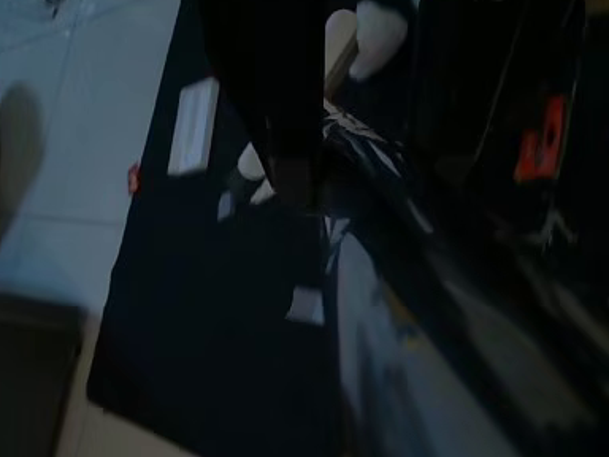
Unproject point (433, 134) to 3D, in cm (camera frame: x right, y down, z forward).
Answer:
(1.9, -1.4, 9.3)

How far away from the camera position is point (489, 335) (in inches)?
2.62

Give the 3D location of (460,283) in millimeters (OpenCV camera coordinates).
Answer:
(18, 6, 72)

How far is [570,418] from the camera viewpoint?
0.059 metres

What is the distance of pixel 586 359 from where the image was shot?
0.065 meters

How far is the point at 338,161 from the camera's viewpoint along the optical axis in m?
0.090

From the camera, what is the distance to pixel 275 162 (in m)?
0.086

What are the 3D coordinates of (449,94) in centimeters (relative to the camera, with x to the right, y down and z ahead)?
(2.0, -1.8, 8.6)

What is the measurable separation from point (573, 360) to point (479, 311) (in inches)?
0.43

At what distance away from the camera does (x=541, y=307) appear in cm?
7.2

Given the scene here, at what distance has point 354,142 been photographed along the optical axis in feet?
0.298

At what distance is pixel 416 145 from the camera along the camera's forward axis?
3.75 inches

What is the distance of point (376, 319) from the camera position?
75 millimetres
